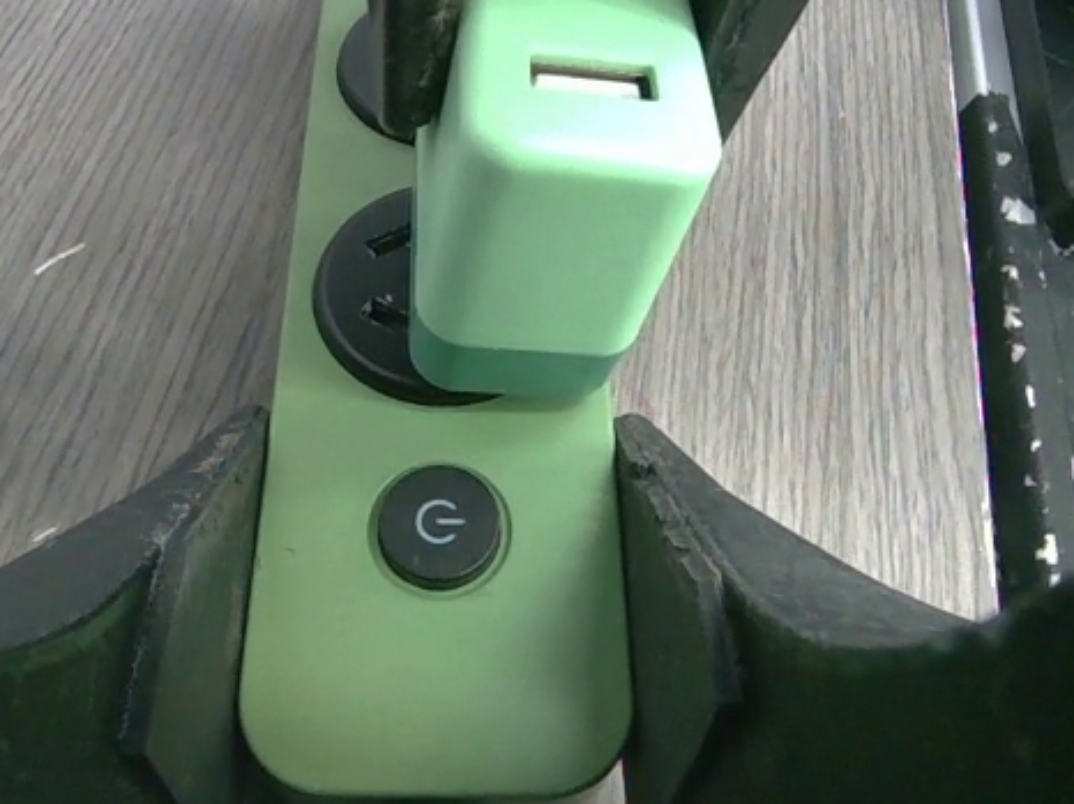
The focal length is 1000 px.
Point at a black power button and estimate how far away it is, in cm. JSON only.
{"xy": [441, 517], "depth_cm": 12.2}
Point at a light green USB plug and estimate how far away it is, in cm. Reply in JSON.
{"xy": [570, 148], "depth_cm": 9.3}
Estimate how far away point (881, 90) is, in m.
0.24
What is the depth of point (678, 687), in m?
0.10
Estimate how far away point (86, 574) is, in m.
0.08
